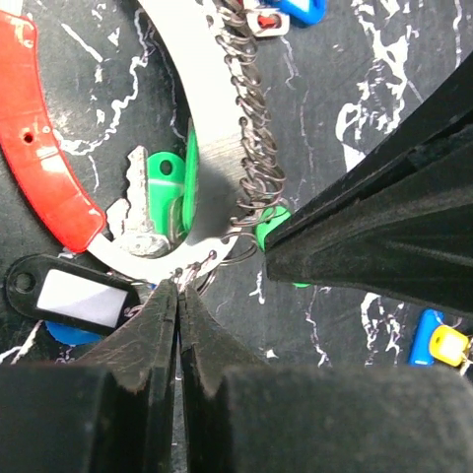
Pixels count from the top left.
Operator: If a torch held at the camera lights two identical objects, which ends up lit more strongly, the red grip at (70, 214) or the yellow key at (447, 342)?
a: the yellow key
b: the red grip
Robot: b: the red grip
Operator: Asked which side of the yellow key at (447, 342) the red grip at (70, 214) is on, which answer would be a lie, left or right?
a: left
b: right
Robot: b: right
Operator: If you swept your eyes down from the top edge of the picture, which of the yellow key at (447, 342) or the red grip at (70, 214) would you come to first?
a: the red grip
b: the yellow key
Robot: a: the red grip
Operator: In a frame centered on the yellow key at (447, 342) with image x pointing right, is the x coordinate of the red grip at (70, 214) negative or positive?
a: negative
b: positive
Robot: a: negative
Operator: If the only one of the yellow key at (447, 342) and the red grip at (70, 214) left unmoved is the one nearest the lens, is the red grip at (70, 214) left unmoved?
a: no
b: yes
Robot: b: yes
